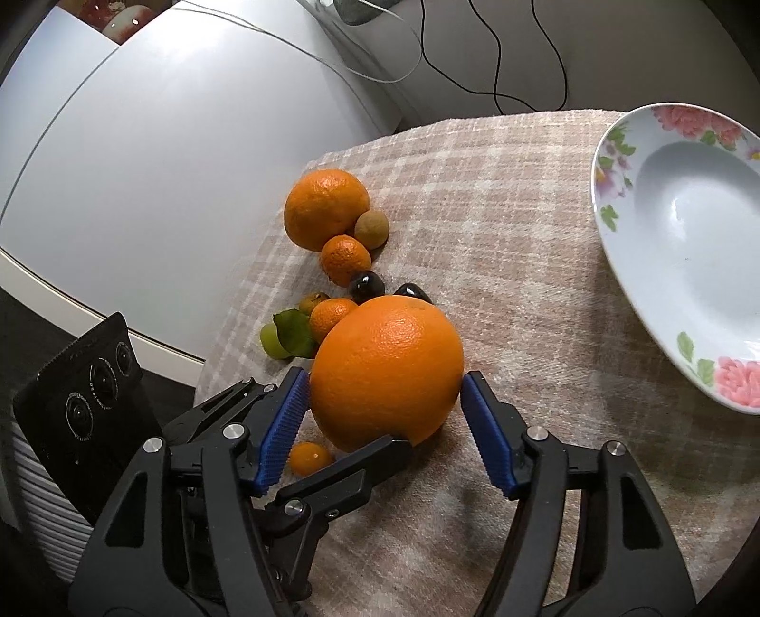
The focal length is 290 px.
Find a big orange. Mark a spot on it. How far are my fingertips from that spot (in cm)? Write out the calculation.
Where the fingertips would meet: at (384, 380), depth: about 12.9 cm
Big orange: at (388, 370), depth: about 10.1 cm
Ahead = object depth - fingertip depth = 10.1 - 12.9 = -2.8 cm
Right of the fingertips: about 0.1 cm
Down from the fingertips: about -1.2 cm
Straight-line distance = sqrt(ahead^2 + right^2 + down^2) = sqrt((-2.8)^2 + 0.1^2 + (-1.2)^2) = 3.0 cm
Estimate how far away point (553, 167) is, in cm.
15.8
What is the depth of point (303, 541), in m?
0.067
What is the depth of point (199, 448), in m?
0.069
